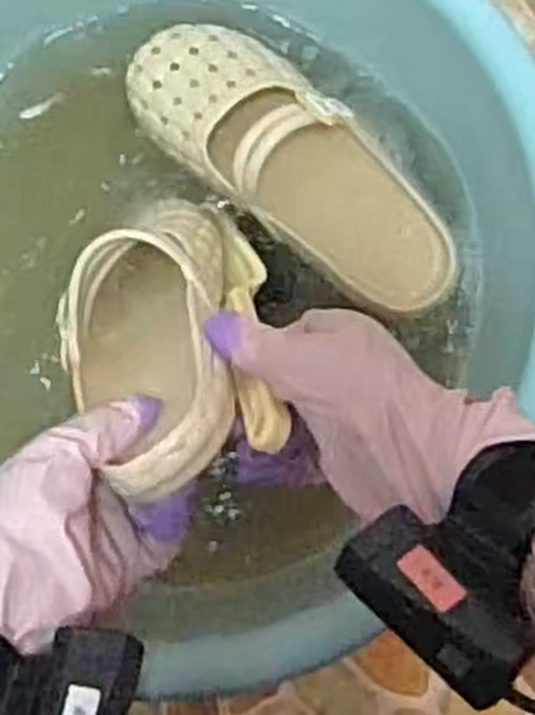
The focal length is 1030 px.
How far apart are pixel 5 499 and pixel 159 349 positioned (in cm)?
19.6

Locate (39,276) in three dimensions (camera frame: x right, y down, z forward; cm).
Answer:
(-13.9, -5.0, 62.2)

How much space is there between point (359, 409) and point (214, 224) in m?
0.224

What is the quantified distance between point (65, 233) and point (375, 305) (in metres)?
0.196

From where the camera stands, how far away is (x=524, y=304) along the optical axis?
1.807 feet

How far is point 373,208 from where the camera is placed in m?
0.618

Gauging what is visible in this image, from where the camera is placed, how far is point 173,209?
62.0cm

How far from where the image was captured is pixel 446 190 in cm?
62.7

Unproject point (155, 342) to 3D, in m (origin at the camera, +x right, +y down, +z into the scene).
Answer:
(-0.068, -0.010, 0.626)

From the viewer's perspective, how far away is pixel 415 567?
375 millimetres

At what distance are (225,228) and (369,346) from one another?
0.198 meters

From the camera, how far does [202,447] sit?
47.0cm

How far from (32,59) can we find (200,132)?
127 millimetres

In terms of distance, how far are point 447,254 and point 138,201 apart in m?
0.194

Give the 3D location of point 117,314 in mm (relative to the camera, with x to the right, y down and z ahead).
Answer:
(-91, -27, 624)

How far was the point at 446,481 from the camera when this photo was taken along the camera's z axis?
15.97 inches

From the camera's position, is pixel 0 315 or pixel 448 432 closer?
pixel 448 432

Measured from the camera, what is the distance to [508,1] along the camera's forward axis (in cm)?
86.8

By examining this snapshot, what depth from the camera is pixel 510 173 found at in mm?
559
